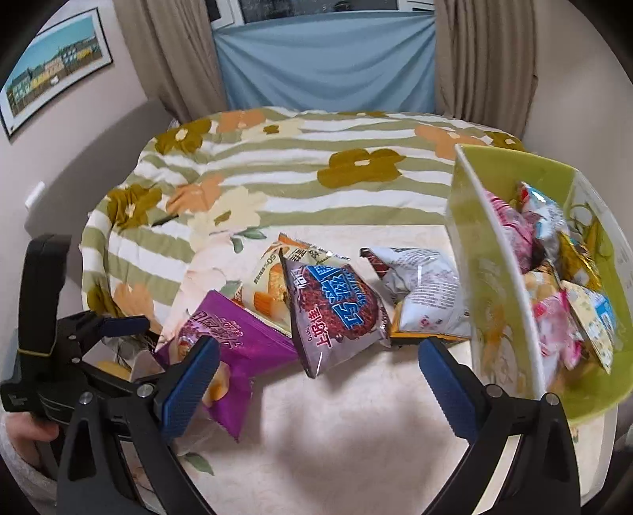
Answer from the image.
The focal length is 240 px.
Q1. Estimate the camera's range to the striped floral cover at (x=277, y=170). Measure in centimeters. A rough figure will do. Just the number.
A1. 74

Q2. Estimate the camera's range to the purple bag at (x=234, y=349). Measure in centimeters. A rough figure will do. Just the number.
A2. 18

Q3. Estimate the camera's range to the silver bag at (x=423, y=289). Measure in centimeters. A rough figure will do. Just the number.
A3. 18

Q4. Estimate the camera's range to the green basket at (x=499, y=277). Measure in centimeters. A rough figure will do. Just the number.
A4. 15

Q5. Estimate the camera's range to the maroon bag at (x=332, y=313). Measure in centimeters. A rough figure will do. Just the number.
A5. 17

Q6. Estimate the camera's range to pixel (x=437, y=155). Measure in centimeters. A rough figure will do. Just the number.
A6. 66

